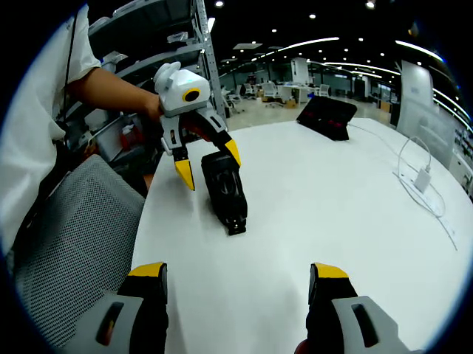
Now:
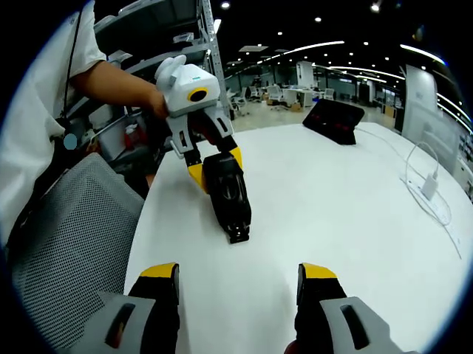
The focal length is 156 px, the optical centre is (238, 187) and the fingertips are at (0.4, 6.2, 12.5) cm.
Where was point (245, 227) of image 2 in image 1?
[242, 220]
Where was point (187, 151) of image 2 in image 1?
[175, 148]
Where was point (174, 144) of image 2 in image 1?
[164, 142]
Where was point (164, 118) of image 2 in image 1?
[158, 118]
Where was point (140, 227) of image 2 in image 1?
[142, 225]
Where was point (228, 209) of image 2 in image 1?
[225, 203]
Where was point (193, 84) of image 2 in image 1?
[187, 85]
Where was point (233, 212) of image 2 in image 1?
[230, 205]
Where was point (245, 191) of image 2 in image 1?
[241, 186]
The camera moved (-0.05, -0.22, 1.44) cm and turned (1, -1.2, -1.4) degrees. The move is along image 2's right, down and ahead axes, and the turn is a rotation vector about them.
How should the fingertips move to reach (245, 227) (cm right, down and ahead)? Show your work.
Match in image 1: (242, 220)
Lens distortion: small
Without the rotation = (242, 220) rotated by (-1, 1.2, 1.4) degrees = (244, 223)
Parallax in y = 223 - 227 = -4 px, too small to triangulate
Estimated depth ≈ 19.2 cm
Right of the camera ≈ 0.8 cm
Down from the camera ≈ 5.1 cm
From the fingertips = (right, down, depth) - fingertips = (0.8, 5.1, 19.2) - (0.4, 6.2, 12.5) = (0.4, -1.1, 6.7) cm
Between the fingers? no
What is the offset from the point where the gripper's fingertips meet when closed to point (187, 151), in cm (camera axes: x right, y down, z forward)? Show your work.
Match in image 1: (175, 148)
Lens distortion: small
Without the rotation = (175, 148) rotated by (-1, 1.2, 1.4) degrees = (180, 150)
Parallax in x = 180 - 187 = -7 px, too small to triangulate
Estimated depth ≈ 21.8 cm
Right of the camera ≈ -7.6 cm
Down from the camera ≈ -5.3 cm
From the fingertips = (right, down, depth) - fingertips = (-7.6, -5.3, 21.8) - (0.4, 6.2, 12.5) = (-8.0, -11.5, 9.3) cm
Between the fingers? no
